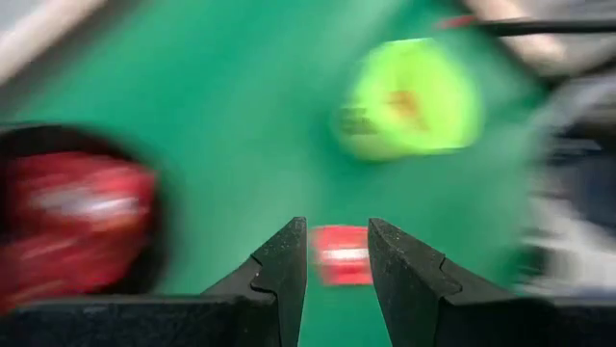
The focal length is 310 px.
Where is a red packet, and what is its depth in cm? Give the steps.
Location: (341, 240)
Opposite edges: (340, 225), (345, 284)
Span in pixels = √((345 − 340)² + (284 − 225)²) = 59 px
Physical span ≈ 7.3 cm
Depth = focal length × physical span ÷ span in pixels = 310 × 7.3 ÷ 59 = 38.4 cm
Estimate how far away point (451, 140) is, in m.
0.394
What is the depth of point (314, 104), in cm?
44.7
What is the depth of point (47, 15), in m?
0.323
